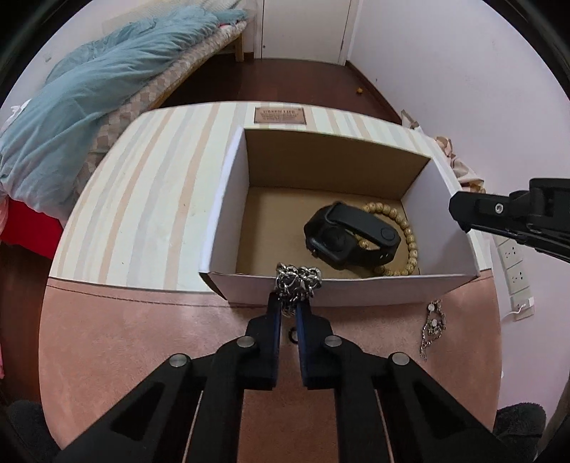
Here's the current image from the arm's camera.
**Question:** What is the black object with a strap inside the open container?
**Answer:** A black wristwatch or fitness band.

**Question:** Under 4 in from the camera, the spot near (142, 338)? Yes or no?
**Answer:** no

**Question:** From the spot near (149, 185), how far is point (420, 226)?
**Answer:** 11.6 in

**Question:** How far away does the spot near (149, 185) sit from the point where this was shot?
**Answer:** 8.3 in

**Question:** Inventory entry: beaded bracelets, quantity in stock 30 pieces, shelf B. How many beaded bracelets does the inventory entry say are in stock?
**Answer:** The entry says 30 pieces are in stock.

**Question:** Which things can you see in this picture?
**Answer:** I can see an open box holding a black watch-like band and a beaded bracelet, silver chains, a table, a bed with a blue cover, a wall outlet, a door and black gripper fingers.

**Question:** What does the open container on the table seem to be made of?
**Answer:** It seems to be made of cardboard.

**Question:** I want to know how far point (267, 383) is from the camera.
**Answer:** 2.5 in

